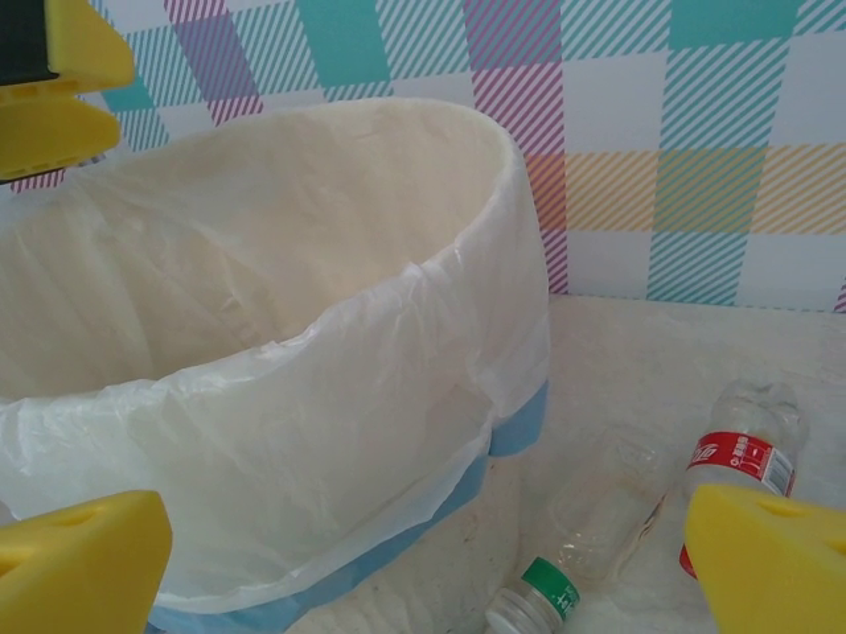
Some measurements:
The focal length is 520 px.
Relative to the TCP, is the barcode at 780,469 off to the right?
yes
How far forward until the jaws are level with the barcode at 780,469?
The forward distance from the fingertips along the approach axis to the barcode at 780,469 is 7.7 in.
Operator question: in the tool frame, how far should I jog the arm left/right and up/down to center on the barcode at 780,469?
In the tool frame, pointing the fingers straight at the barcode at 780,469 calls for a shift of 9.4 in right and 6.6 in down.
